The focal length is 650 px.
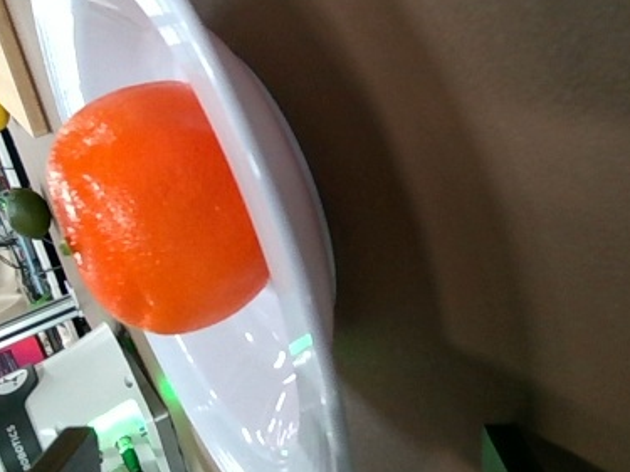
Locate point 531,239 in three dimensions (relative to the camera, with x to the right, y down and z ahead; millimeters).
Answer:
(38, 1, 113)

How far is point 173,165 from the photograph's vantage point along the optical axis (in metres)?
0.165

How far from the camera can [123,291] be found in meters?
0.178

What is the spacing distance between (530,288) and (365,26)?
6.1 cm

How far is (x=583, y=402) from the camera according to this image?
0.384ft

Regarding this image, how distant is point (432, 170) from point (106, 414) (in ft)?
2.024

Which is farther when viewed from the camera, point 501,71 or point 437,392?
point 437,392

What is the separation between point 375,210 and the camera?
15.6 cm

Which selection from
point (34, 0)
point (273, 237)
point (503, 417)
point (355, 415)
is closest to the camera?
point (273, 237)

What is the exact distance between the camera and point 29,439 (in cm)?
64.4

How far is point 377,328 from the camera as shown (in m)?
0.178

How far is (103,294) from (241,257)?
42 millimetres

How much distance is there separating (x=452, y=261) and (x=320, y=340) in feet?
0.113

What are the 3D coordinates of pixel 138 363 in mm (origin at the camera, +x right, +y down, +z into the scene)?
(-189, 136, 712)

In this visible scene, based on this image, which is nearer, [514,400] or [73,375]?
[514,400]

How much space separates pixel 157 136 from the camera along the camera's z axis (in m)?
0.168

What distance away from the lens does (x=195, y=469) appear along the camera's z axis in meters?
0.640

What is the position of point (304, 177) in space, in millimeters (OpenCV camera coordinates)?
(-2, -15, 166)

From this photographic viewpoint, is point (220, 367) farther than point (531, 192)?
Yes

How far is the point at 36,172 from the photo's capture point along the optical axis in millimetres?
1003

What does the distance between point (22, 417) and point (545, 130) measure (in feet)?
2.177

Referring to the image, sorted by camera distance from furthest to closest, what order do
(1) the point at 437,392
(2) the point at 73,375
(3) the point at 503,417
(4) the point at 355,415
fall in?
1. (2) the point at 73,375
2. (4) the point at 355,415
3. (1) the point at 437,392
4. (3) the point at 503,417

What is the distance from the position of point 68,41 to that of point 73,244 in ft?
0.303
